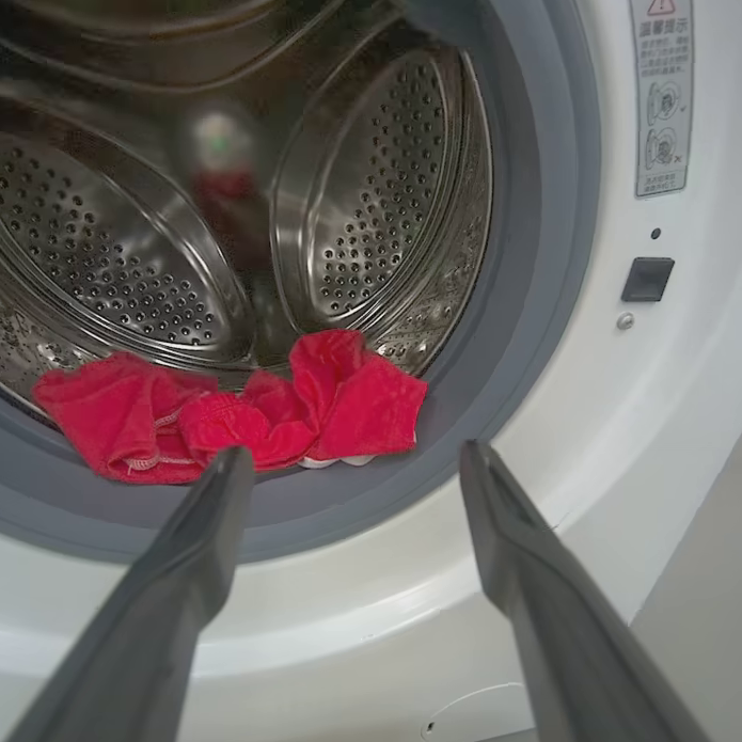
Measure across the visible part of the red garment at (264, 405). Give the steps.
Real span ≈ 22.2 cm
Edge pixels: (60, 427), (427, 388)
Span in the image = √((427 - 60)² + (427 - 388)²) = 369 px
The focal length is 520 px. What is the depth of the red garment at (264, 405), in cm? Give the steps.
Distance = focal length × real span / span in the image = 520 × 22.2 / 369 = 31.3 cm
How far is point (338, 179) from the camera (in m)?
0.529
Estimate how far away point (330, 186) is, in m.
0.531
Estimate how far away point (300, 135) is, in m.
0.502
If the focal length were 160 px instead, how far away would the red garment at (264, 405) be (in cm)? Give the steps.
Distance = focal length × real span / span in the image = 160 × 22.2 / 369 = 9.6 cm
